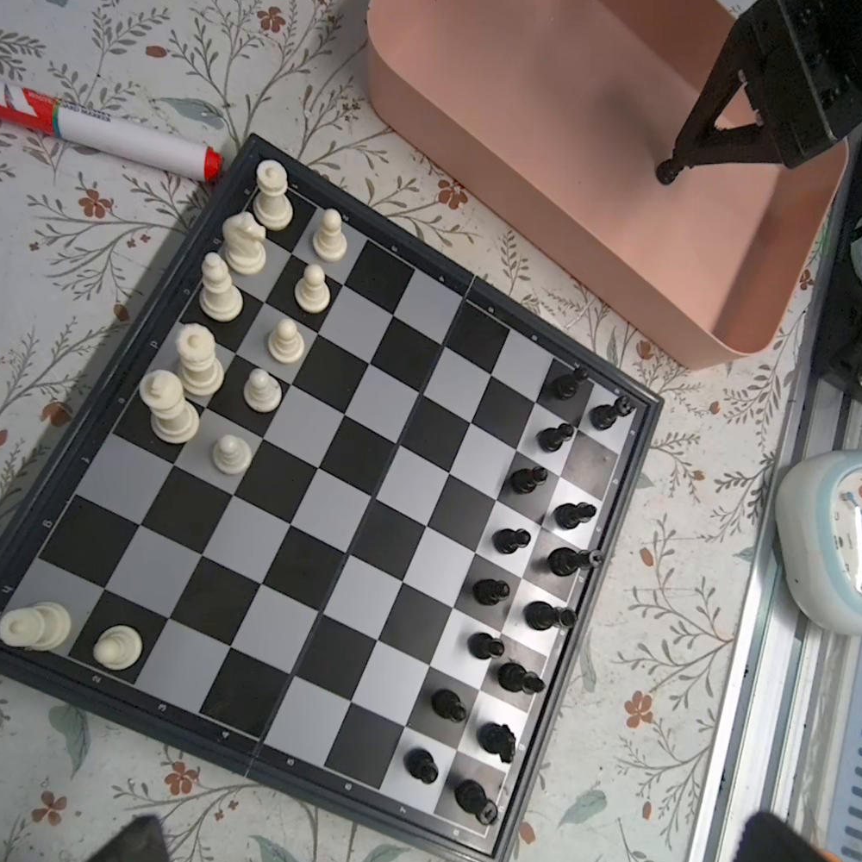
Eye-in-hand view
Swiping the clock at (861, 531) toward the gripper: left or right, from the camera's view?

left

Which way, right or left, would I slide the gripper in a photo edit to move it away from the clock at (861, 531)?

left

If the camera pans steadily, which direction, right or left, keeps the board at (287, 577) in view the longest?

left

